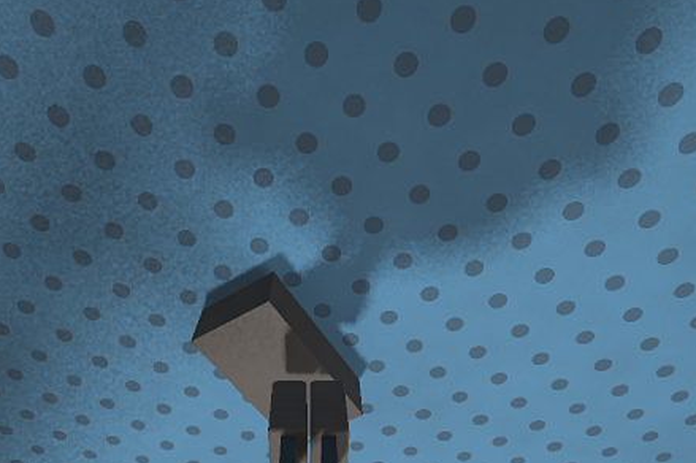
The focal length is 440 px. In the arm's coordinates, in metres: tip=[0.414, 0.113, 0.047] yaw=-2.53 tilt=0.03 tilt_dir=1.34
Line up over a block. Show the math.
Block: pixel (270, 344)
Where the gripper would land: (309, 368)
Error right in the image ≈ -0.011 m
Error up in the image ≈ 0.009 m
Image right, in the arm's axes = (cos(yaw), sin(yaw)) = (cos(-2.53), sin(-2.53)) = (-0.819, -0.574)
Image up, in the arm's axes = (-sin(yaw), cos(yaw)) = (0.574, -0.819)
Move = error right * image right + error up * image up = -0.011 * (-0.819, -0.574) + 0.009 * (0.574, -0.819) = (0.014, -0.001) m
Goal = tip + move = (0.414, 0.113) + (0.014, -0.001) = (0.428, 0.112) m
Length of the move = sqrt(0.014^2 + (-0.001)^2) = 0.014 m
Lined up already (within 0.02 m)? 0.014 < 0.02, so yes
